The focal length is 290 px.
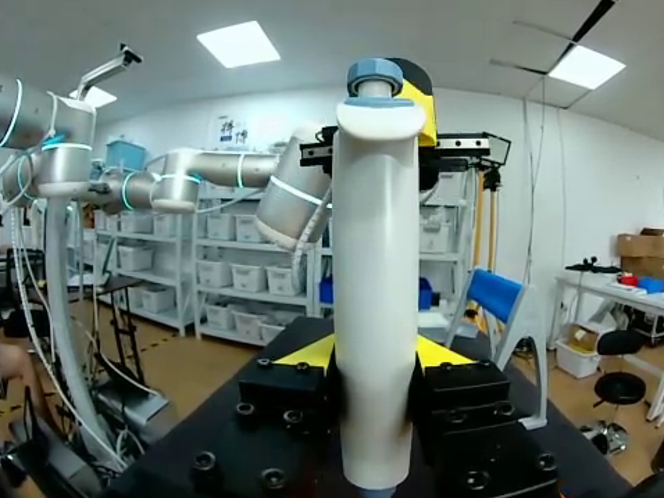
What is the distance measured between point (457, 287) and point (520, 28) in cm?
228.0

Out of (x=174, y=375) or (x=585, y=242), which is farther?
(x=585, y=242)

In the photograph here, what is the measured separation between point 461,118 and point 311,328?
8.372 ft

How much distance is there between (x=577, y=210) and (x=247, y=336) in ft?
11.583

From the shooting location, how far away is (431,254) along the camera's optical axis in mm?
2081

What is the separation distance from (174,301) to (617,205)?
17.365 ft

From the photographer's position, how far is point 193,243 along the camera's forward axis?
2.518 metres

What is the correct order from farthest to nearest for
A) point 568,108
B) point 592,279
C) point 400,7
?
point 568,108 > point 592,279 > point 400,7

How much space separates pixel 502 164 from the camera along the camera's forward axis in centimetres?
181.8

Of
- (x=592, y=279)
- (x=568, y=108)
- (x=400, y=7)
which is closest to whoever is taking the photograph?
(x=400, y=7)

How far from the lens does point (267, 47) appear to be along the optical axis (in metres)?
2.033

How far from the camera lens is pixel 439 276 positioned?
2606 mm

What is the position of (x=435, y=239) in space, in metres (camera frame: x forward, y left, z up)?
(2.048, -0.753, 0.068)

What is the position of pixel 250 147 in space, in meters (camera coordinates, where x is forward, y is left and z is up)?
(2.942, 0.900, 1.065)

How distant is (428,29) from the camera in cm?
165.2

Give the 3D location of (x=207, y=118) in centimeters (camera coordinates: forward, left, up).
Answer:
(304.8, 154.6, 151.2)

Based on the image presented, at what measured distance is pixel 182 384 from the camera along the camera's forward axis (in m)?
1.718

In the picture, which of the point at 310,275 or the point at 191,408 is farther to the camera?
the point at 310,275

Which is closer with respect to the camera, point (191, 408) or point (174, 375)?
point (191, 408)

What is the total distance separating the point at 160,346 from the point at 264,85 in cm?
282.5

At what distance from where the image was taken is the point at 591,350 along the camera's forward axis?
150.4 cm

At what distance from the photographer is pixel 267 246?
239.2 cm

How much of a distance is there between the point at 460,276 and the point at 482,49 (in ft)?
6.632
